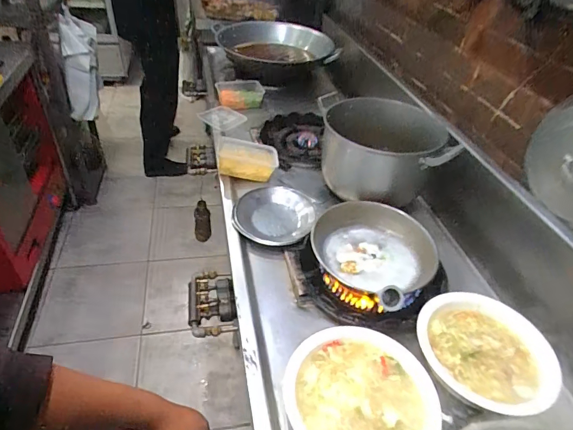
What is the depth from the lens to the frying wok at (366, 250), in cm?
89.3
